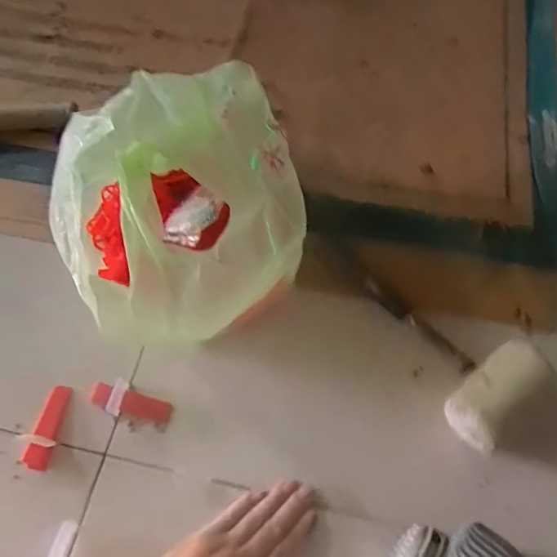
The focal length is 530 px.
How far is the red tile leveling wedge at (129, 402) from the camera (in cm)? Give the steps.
Endpoints: (91, 393), (172, 413)
True size ≈ 8.6 cm
Size in pixels = √((172 - 91)² + (413 - 393)²) = 83 px
Distance from the camera = focal length · true size / size in pixels = 530 · 8.6 / 83 = 54.9 cm
